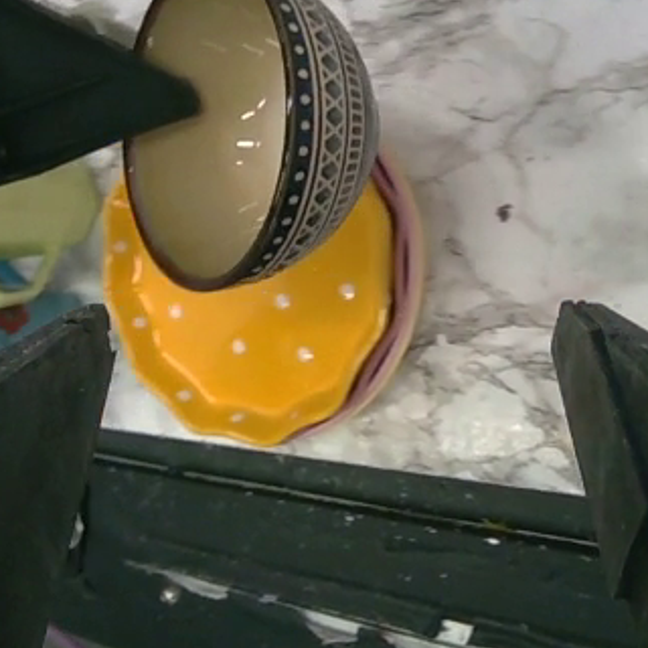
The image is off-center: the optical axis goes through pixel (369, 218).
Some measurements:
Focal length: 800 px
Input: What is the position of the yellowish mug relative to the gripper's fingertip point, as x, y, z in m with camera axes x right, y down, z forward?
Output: (-0.211, -0.023, 0.375)
